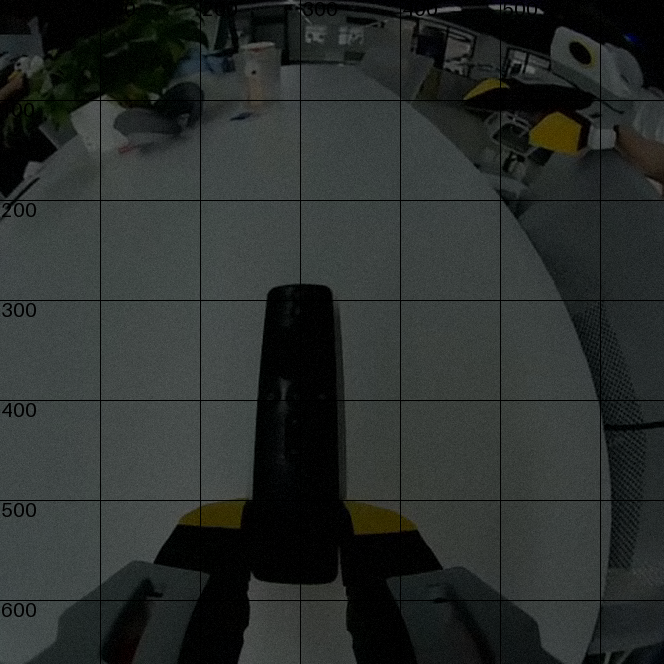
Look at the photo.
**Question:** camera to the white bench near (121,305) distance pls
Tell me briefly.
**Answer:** The camera is separated from the white bench near (121,305) by 17.9 centimeters.

